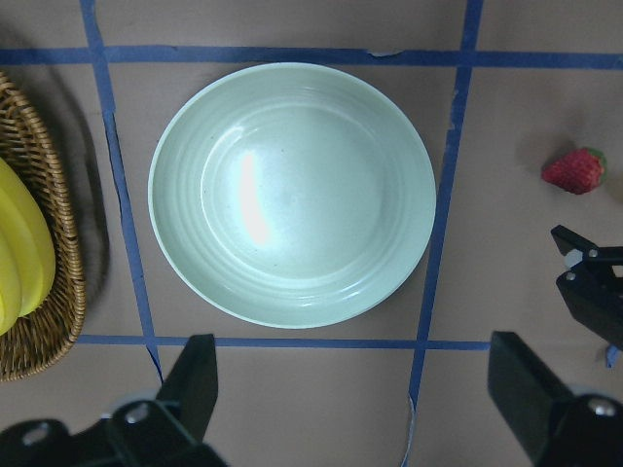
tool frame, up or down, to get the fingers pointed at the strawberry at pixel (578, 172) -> Up.
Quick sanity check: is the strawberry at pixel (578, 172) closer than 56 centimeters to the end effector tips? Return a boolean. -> true
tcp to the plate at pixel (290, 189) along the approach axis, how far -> 0.175 meters forward.
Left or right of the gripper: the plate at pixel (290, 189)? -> Left.
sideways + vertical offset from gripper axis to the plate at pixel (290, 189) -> 0.036 meters left / 0.034 meters up.
